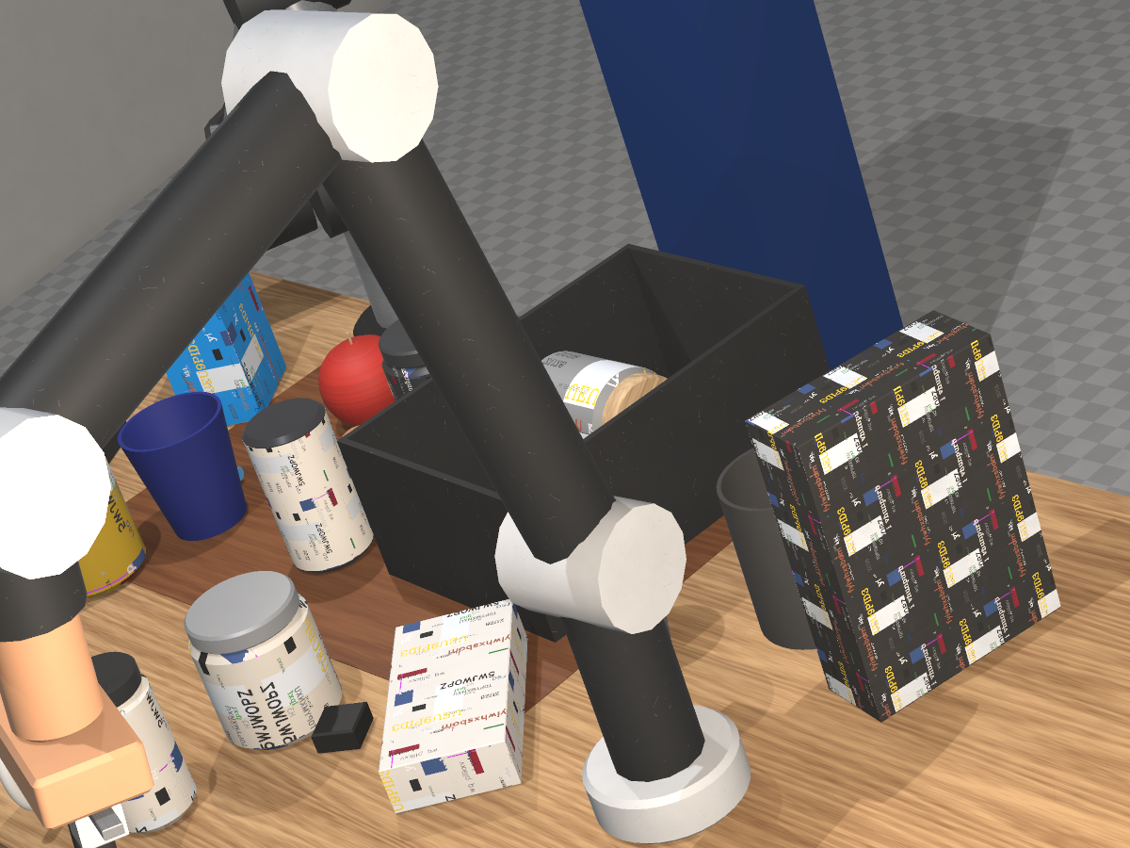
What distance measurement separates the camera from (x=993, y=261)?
413.9 cm

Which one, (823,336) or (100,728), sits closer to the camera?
(100,728)

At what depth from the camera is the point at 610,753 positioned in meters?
1.745

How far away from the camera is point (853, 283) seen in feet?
11.658

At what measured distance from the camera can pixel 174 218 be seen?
140.6 cm

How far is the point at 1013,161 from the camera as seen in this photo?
4402 mm

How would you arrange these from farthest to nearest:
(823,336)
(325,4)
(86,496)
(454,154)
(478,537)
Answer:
1. (454,154)
2. (823,336)
3. (325,4)
4. (478,537)
5. (86,496)

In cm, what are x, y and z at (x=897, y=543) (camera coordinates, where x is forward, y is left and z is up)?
(174.0, -20.5, -7.4)

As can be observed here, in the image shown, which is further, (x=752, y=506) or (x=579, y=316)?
(x=579, y=316)

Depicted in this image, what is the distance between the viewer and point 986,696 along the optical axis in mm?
1768

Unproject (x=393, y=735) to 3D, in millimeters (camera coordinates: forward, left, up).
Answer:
(1862, 113, -206)

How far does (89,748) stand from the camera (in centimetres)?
137.7

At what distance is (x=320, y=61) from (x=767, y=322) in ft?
2.171

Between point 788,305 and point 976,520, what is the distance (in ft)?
1.081

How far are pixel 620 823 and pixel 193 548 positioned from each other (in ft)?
2.044

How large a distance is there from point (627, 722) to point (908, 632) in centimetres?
19.1

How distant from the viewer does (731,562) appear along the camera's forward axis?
1.992 metres
